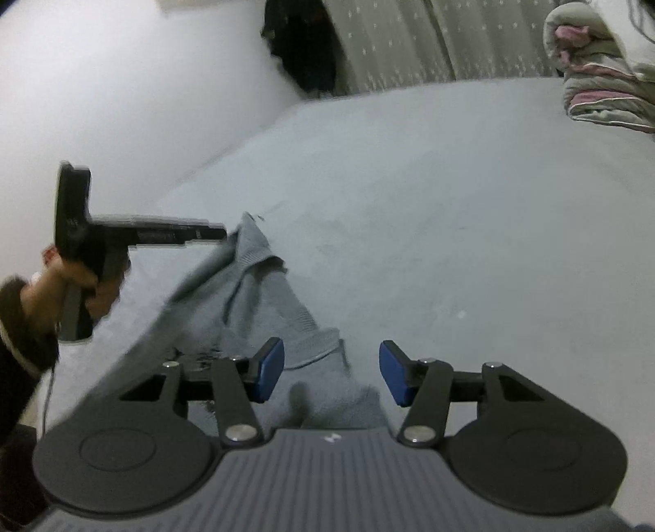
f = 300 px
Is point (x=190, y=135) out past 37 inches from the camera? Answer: Yes.
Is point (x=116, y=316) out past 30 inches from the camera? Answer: No.
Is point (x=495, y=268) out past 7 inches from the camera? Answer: Yes.
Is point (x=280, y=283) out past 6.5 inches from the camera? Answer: Yes.
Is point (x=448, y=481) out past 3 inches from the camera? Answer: No.
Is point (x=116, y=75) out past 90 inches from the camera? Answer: No.
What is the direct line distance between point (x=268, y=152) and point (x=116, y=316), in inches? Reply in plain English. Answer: The vector from point (x=268, y=152) to point (x=116, y=316) has a length of 28.0 inches.
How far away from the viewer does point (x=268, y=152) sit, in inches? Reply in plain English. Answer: Along the camera's viewing axis, point (x=268, y=152) is 37.0 inches out.
